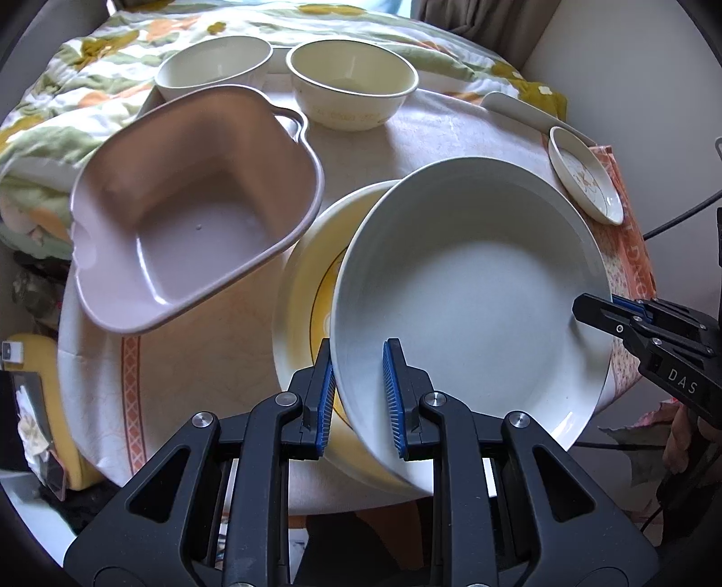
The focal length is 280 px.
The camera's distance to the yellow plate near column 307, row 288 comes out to 6.0 inches.
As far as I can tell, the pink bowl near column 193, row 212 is 6.7 inches from the camera.
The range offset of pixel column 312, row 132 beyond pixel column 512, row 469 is 6.6 inches.
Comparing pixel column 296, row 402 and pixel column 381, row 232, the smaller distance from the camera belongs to pixel column 296, row 402.
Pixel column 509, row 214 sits 5.7 inches from the camera.
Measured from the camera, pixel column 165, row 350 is 5.5 inches away.
